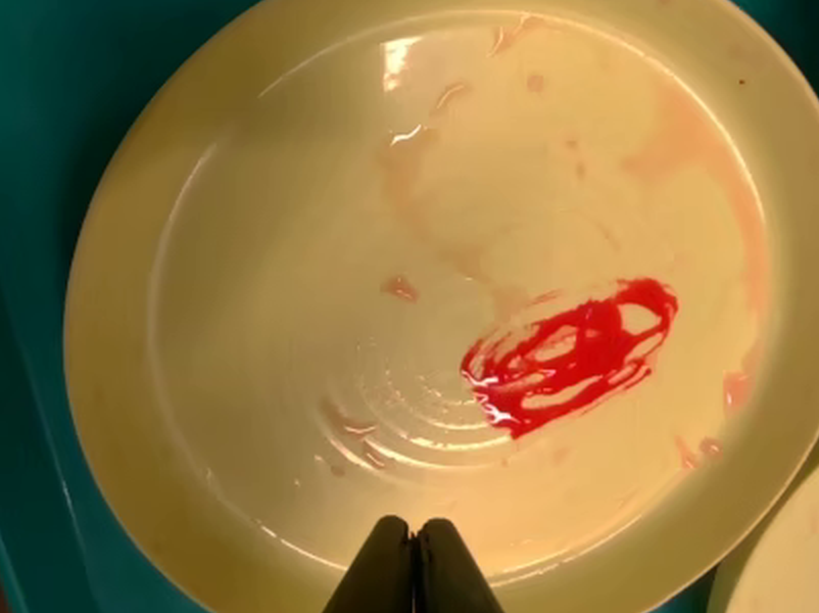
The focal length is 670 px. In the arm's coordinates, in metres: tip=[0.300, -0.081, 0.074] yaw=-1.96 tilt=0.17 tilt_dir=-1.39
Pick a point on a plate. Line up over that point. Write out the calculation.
Plate: pixel (464, 283)
Where the gripper would land: (367, 339)
Gap right in the picture ≈ 0.024 m
Gap up in the picture ≈ 0.014 m
Picture right, in the arm's axes = (cos(yaw), sin(yaw)) = (cos(-1.96), sin(-1.96)) = (-0.379, -0.925)
Picture up, in the arm's axes = (-sin(yaw), cos(yaw)) = (0.925, -0.379)
Move = gap right · picture right + gap up · picture up = 0.024 · (-0.379, -0.925) + 0.014 · (0.925, -0.379) = (0.004, -0.028) m
Goal = tip + move = (0.300, -0.081) + (0.004, -0.028) = (0.304, -0.109) m
Distance to move = √(0.004² + (-0.028)²) = 0.028 m
Lined up before the move (within 0.02 m)? 0.028 ≥ 0.02, so no
